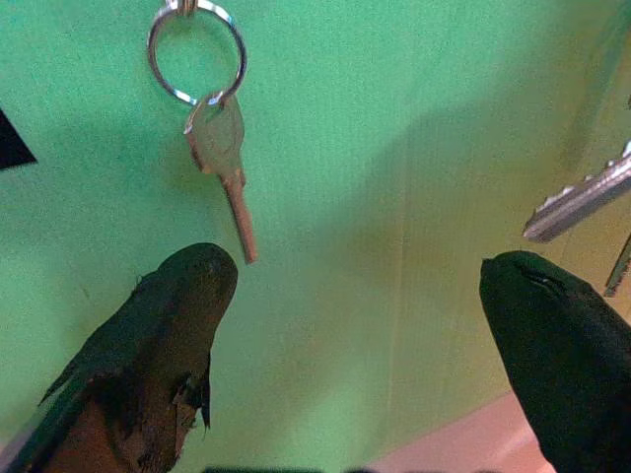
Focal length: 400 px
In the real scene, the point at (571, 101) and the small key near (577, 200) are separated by 9.1 cm, point to point.
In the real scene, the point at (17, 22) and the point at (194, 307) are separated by 7.1 cm, point to point.
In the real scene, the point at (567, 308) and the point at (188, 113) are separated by 9.5 cm, point to point.
